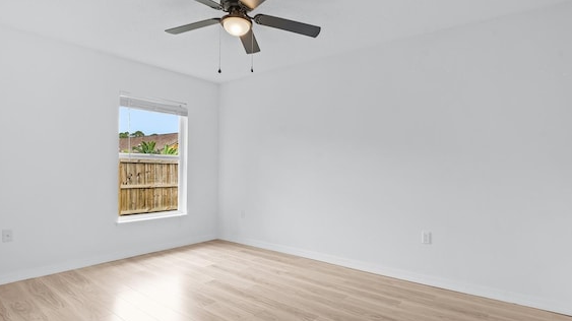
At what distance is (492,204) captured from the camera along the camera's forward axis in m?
2.75

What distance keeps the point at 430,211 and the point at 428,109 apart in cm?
97

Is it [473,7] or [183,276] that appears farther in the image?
[183,276]

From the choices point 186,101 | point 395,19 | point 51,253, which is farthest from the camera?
point 186,101

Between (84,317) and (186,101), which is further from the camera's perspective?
(186,101)

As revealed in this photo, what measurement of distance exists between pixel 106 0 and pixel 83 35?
90cm

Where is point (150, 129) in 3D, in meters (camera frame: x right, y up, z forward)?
(-1.76, 0.40, 4.38)

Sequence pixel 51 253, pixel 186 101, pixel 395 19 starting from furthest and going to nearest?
pixel 186 101 > pixel 51 253 > pixel 395 19

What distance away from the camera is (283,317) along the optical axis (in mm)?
2382

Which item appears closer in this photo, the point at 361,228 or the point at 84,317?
the point at 84,317

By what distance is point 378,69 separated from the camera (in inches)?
136

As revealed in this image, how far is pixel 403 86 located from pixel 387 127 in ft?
1.40

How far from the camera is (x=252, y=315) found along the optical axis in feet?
7.91

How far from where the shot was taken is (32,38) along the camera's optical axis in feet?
10.7

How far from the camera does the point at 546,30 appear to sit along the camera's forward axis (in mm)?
2564

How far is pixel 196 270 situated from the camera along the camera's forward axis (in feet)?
11.3

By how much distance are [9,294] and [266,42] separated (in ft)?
10.5

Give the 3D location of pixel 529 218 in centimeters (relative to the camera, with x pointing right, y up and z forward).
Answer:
(195, -47, 259)

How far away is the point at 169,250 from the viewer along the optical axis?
4.30 m

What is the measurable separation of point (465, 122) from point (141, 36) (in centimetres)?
315

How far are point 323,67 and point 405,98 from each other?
1.08 m

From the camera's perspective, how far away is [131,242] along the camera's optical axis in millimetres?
4028

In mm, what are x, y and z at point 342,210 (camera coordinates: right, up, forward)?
(639, -563, 3678)
